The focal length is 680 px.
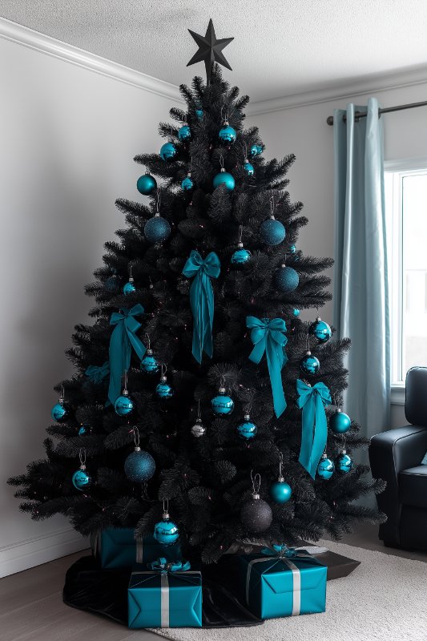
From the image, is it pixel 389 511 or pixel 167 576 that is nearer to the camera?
pixel 167 576

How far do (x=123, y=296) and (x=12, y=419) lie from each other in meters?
0.93

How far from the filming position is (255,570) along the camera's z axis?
8.61 feet

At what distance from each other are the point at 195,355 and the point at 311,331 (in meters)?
0.49

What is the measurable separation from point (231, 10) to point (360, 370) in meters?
2.07

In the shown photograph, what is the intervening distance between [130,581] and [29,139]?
6.79 ft

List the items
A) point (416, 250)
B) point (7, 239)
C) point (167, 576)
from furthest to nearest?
point (416, 250)
point (7, 239)
point (167, 576)

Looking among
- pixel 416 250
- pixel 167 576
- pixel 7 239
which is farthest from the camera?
pixel 416 250

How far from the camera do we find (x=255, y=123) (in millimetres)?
4516

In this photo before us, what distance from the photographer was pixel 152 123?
3.98 m

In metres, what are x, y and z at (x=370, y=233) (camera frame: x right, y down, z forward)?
(0.90, -0.50, 3.90)

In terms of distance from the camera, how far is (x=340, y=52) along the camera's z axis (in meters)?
3.54

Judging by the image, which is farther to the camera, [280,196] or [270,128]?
[270,128]

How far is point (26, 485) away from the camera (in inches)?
118

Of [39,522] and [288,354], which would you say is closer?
[288,354]

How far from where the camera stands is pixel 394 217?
13.4 feet

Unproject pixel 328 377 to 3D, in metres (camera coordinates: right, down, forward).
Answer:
(0.48, 0.24, 2.82)

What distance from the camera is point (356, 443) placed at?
9.66ft

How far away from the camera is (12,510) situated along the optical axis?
319 cm

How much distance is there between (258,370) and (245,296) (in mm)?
308

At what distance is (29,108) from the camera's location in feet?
10.7

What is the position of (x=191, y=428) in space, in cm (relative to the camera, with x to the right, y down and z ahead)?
(-8, 41, 259)

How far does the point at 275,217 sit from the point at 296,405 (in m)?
0.79
